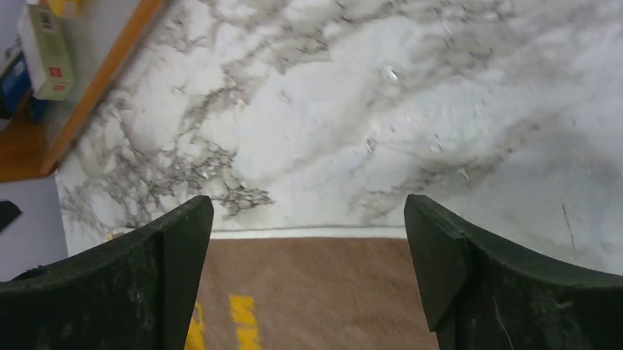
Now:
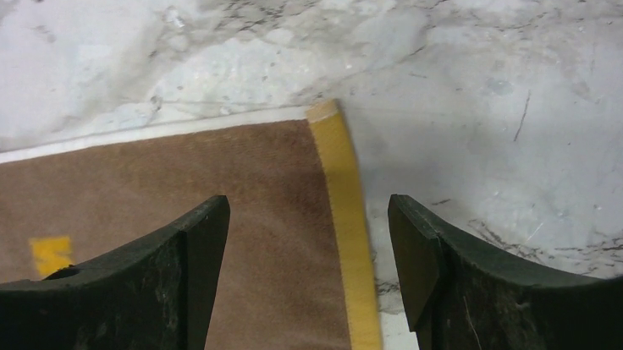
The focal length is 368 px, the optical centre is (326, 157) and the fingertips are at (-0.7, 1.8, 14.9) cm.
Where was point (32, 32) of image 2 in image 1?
[276, 97]
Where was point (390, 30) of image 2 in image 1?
[619, 55]
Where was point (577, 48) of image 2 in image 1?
out of view
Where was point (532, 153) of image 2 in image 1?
out of view
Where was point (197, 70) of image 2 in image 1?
[409, 114]
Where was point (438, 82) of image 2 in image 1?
out of view
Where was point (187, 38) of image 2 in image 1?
[400, 87]
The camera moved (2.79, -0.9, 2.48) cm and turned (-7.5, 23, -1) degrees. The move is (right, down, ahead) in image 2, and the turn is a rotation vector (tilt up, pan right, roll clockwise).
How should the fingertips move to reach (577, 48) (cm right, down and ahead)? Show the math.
Match in image 1: out of view, so can't triangulate
Depth ≈ 13.8 cm
Right of the camera ≈ 9.6 cm
Down from the camera ≈ -4.1 cm
From the fingertips = (right, down, depth) − fingertips = (9.6, -4.1, 13.8) − (-0.7, 1.8, 14.9) = (10.3, -5.9, -1.1) cm
Is that point where the fingertips would close? no
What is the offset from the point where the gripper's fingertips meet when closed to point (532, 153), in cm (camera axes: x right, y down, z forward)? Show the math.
Match in image 1: out of view, so can't triangulate
Depth ≈ 15.1 cm
Right of the camera = (x − centre x) × depth / focal length = (532 − 326) × 15.1 / 368 = 8.5 cm
Down from the camera = (y − centre y) × depth / focal length = (153 − 157) × 15.1 / 368 = -0.2 cm
From the fingertips = (right, down, depth) − fingertips = (8.5, -0.2, 15.1) − (-0.7, 1.8, 14.9) = (9.2, -2.0, 0.2) cm
Is that point where the fingertips would close? no
